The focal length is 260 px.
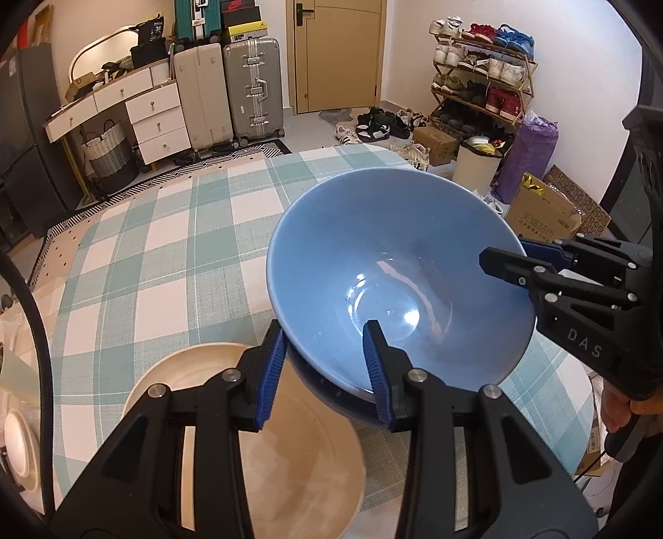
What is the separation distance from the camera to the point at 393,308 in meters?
0.187

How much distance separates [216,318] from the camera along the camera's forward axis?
0.802ft

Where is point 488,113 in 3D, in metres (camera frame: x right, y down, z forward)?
(0.932, -0.829, 1.049)

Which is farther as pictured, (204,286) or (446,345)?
(204,286)

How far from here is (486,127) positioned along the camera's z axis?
1.222 meters

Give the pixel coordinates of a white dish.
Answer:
(17,444)

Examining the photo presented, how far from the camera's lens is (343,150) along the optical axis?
496 millimetres

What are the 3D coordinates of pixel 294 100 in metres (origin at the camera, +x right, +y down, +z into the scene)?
(-0.260, -1.351, 1.867)

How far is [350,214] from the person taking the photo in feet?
0.610

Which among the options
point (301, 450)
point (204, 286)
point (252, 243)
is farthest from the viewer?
point (252, 243)

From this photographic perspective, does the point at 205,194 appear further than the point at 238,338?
Yes

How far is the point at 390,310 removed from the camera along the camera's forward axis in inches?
7.31

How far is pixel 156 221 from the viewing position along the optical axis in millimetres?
353

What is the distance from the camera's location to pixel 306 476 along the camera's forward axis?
0.139 meters

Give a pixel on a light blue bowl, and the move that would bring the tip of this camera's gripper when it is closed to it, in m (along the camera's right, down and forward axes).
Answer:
(398, 286), offset (0.058, -0.013, 0.064)

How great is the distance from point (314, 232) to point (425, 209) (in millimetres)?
90

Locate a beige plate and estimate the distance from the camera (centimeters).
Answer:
(257,448), 15.6 centimeters

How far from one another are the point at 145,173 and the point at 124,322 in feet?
5.442

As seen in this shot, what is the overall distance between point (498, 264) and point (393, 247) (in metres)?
0.088

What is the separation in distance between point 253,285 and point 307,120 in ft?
6.380

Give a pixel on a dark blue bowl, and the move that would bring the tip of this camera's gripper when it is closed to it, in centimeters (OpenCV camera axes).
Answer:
[332, 398], offset (0.4, 3.1, -2.4)
